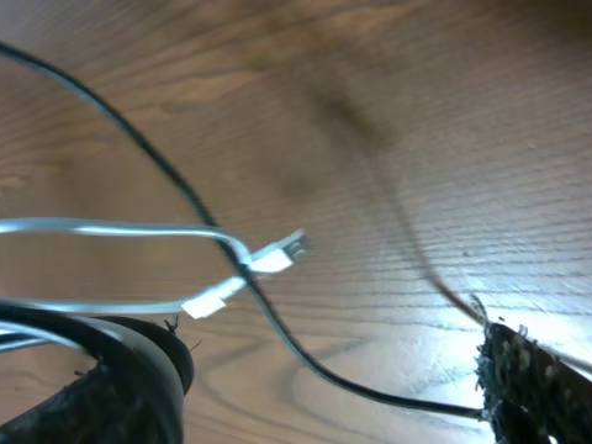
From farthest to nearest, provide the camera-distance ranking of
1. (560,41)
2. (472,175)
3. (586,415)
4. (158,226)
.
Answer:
(158,226), (472,175), (560,41), (586,415)

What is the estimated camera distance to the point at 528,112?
0.582 ft

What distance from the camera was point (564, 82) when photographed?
0.167m

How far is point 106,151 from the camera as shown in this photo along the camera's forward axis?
36.1cm

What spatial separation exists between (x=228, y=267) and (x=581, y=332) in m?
0.229

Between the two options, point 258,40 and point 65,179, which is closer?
point 258,40

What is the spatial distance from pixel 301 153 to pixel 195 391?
0.248 meters

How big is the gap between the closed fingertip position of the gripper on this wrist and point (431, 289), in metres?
0.147

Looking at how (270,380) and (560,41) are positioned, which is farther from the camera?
(270,380)

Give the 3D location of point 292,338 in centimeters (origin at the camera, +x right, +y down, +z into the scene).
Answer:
(-0.2, 8.4, 29.0)

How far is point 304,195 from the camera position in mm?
257

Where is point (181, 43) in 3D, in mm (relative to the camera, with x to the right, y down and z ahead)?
(-79, -125, 286)

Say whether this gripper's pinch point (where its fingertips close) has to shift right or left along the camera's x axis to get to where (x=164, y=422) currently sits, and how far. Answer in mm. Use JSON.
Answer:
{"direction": "left", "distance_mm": 35}

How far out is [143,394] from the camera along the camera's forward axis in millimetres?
79

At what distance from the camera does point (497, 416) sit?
77mm

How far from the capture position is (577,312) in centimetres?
18.4

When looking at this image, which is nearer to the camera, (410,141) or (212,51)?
(410,141)

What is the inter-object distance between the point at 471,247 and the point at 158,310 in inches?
11.06

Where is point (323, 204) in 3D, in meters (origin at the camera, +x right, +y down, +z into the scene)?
(0.018, -0.011, 0.251)

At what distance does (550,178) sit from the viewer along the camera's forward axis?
0.178 m

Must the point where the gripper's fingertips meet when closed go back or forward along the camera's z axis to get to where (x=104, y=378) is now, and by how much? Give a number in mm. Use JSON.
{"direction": "back", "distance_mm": 18}

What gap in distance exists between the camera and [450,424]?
0.772 ft

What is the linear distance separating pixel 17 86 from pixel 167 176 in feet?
0.731

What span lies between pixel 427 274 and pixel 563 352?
77mm

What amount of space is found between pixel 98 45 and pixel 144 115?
0.075 meters

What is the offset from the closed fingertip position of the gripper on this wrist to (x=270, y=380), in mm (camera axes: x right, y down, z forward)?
(-26, 89, 218)

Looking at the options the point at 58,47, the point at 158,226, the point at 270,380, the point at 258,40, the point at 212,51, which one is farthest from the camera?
the point at 58,47
